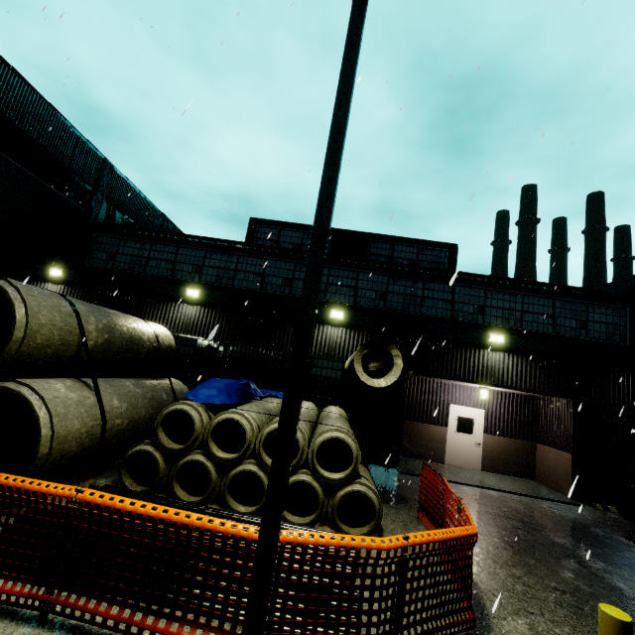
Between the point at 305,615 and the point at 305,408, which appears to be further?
the point at 305,408

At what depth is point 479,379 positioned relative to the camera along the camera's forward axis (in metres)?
12.0

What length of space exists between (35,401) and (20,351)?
0.99 metres

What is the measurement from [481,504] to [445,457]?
4.32 meters

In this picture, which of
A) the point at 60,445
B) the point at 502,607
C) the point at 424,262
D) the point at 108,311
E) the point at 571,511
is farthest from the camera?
the point at 424,262

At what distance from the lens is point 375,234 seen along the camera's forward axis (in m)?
16.4

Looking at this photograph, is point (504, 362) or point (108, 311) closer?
point (108, 311)

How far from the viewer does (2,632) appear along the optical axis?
3.05 meters

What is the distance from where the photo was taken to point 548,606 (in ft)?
16.0

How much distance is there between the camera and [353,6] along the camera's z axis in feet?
12.6

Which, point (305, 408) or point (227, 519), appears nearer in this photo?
point (227, 519)

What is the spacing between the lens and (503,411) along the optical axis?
13.6 meters

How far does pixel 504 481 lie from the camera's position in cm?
1203

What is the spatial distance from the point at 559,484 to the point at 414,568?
11.8 m

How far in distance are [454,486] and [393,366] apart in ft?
20.7

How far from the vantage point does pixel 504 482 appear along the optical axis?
1188 centimetres

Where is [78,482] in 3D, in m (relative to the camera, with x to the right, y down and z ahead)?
(-4.82, 3.34, 6.41)

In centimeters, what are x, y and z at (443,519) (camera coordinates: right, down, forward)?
(246, 395, 621)

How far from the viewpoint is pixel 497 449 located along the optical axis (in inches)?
526

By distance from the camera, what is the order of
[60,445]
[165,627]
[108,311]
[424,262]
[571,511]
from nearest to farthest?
[165,627]
[60,445]
[108,311]
[571,511]
[424,262]

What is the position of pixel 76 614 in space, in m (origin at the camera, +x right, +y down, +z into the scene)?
(-2.56, 3.16, 3.38)

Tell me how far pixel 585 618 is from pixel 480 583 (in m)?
1.41

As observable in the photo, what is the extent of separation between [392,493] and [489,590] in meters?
3.92
